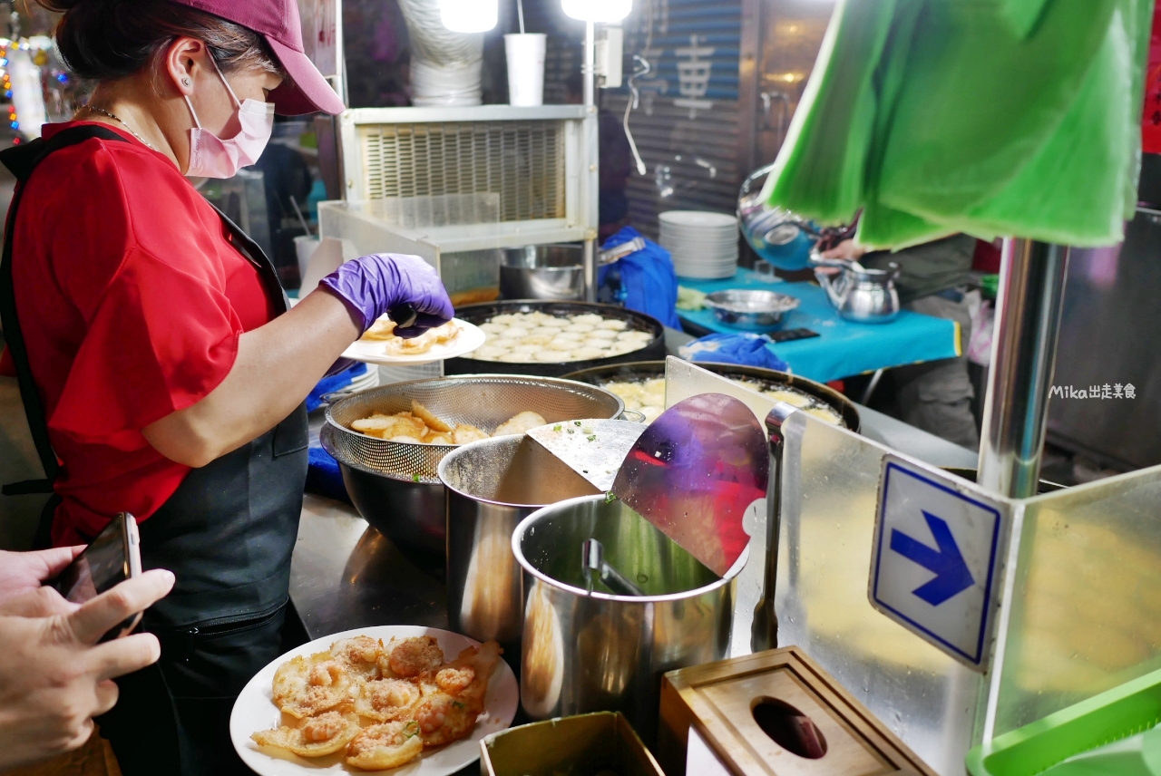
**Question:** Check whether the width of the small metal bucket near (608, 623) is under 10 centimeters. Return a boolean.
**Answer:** False

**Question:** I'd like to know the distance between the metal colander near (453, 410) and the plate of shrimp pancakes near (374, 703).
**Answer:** It's about 58.1 centimeters.

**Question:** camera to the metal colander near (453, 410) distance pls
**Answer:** Roughly 158.8 centimeters from the viewpoint.

